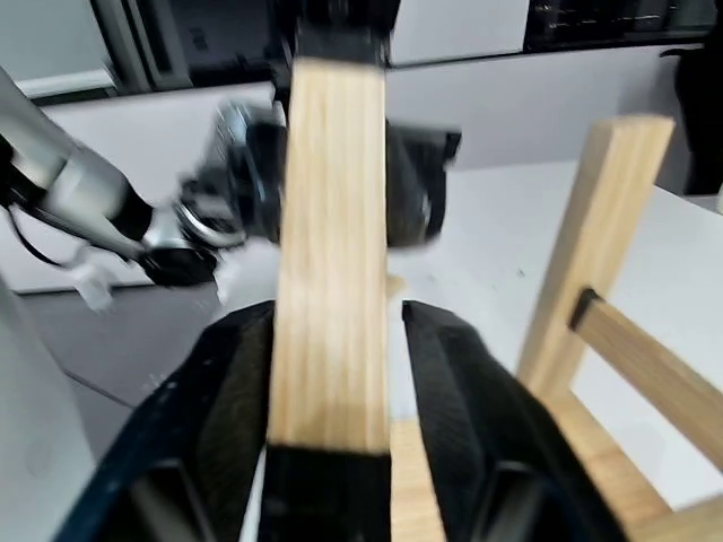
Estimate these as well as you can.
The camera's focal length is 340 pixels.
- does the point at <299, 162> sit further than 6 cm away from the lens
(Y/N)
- Y.
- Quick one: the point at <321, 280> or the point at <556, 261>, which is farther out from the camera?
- The point at <556, 261>.
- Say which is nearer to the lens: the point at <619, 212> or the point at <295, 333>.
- The point at <295, 333>.
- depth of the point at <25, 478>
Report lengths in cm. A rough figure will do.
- Approx. 20 cm.
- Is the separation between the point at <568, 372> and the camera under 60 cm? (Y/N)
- Y.
